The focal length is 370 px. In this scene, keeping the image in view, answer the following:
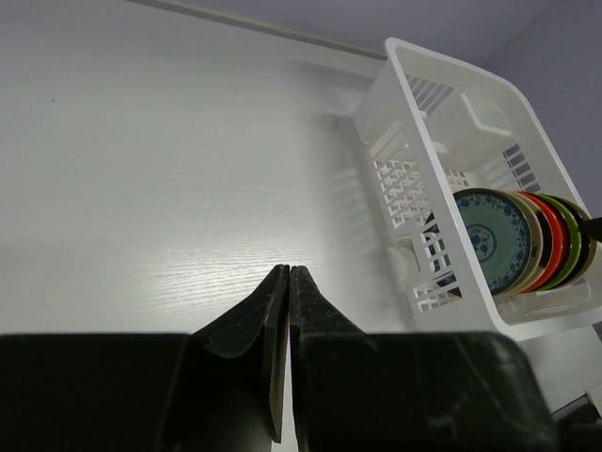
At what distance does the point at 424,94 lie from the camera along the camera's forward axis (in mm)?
630

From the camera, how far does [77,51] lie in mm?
456

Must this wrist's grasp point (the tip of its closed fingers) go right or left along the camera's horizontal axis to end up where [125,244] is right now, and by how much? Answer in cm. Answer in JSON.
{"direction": "left", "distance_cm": 17.8}

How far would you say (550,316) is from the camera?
430 millimetres

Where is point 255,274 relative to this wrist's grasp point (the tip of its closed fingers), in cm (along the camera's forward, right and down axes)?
(27.9, -5.0, 3.4)

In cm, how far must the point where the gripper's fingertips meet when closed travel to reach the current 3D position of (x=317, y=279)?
31.8

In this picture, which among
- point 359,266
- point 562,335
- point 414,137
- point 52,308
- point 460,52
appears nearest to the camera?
point 52,308

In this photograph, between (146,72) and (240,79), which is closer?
(146,72)

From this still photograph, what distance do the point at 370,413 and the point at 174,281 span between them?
0.384 m

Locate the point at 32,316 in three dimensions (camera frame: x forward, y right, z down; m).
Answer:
(0.318, -0.237, 0.075)

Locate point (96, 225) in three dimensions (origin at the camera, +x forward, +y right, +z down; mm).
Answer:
(374, -212, -6)

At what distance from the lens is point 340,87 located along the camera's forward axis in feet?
2.163

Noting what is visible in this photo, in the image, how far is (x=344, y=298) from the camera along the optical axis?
1.544ft

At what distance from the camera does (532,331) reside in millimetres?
385

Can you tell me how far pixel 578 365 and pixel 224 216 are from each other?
0.643m

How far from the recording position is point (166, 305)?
0.371 metres

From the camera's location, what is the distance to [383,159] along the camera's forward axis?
23.27 inches

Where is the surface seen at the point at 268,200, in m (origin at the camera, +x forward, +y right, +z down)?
(0.483, -0.046, -0.041)

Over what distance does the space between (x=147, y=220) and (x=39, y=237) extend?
0.321 feet

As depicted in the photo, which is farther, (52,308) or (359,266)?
(359,266)

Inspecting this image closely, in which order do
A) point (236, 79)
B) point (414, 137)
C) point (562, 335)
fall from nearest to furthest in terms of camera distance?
point (414, 137) < point (236, 79) < point (562, 335)

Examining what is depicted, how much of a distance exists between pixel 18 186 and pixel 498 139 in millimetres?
693

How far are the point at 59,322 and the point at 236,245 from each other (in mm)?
188

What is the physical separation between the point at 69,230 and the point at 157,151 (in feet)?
0.451

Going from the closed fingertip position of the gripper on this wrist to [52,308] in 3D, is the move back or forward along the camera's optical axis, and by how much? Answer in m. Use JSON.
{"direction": "forward", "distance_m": 0.177}

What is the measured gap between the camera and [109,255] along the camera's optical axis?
36.7 centimetres
